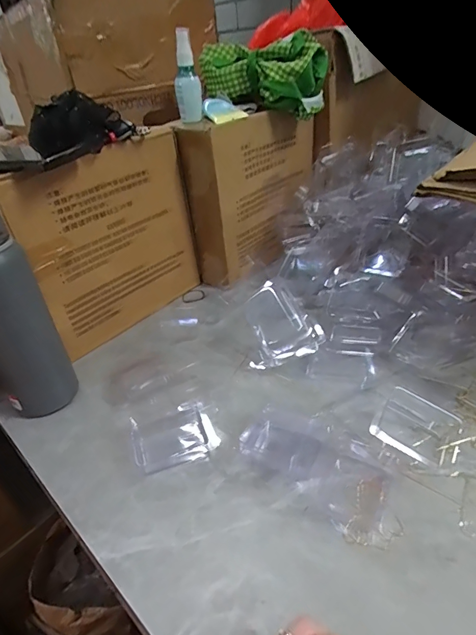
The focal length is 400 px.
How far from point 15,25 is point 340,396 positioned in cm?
92.3

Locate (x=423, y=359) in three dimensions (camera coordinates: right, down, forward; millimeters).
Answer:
(243, 55, 521)

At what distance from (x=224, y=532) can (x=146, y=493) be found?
93 mm

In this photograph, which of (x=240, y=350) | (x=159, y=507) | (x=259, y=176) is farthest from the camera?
(x=259, y=176)

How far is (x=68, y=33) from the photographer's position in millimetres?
651

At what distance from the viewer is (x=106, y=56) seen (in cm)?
69.5

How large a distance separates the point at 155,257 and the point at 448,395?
1.532ft

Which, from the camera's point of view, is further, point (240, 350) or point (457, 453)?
point (240, 350)

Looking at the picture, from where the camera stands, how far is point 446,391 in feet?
1.574

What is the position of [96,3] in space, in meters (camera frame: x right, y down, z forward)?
(-0.228, -0.507, 0.643)

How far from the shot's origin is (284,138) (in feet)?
2.294

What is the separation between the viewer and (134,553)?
361mm

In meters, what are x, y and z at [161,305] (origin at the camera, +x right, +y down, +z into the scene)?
(-0.132, -0.022, 0.693)

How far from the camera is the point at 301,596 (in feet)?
1.025

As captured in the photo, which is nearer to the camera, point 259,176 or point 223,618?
point 223,618

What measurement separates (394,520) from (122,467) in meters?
0.278

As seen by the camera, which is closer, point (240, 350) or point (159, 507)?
point (159, 507)

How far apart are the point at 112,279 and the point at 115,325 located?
0.077 meters

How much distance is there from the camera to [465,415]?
0.448m

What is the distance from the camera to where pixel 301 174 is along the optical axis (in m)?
0.780

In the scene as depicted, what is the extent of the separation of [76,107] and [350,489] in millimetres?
534

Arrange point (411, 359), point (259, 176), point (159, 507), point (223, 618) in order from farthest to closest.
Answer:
point (259, 176) → point (411, 359) → point (159, 507) → point (223, 618)

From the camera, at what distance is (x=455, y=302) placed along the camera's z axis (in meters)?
0.605
